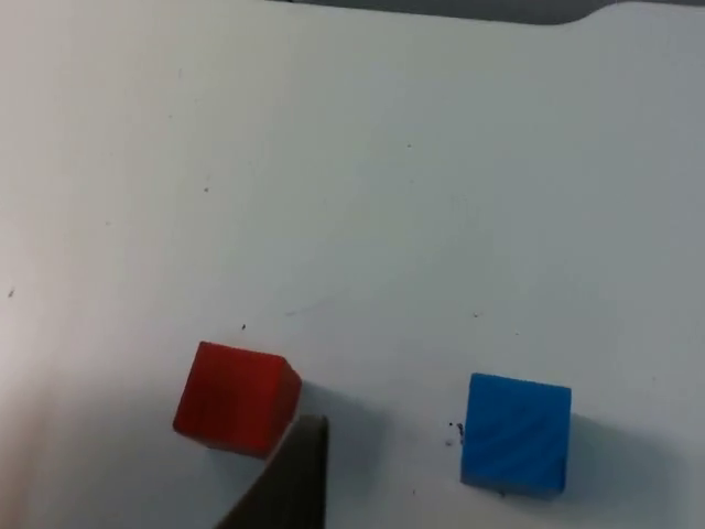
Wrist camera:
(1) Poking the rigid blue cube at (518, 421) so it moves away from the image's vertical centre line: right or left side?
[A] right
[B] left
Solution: B
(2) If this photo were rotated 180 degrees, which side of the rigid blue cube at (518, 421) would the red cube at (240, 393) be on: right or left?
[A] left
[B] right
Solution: B
